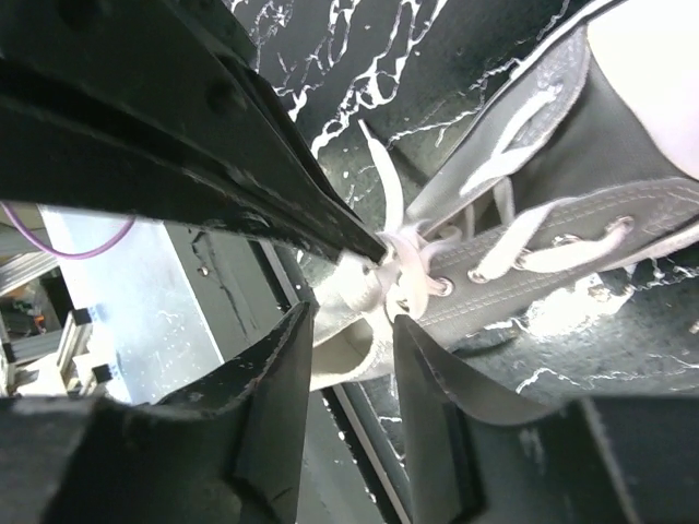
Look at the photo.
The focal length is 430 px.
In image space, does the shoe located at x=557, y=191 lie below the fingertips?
no
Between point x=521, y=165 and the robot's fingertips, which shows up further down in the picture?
the robot's fingertips
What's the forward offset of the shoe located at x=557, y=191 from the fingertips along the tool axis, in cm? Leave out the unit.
3.6
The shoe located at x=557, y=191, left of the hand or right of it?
right
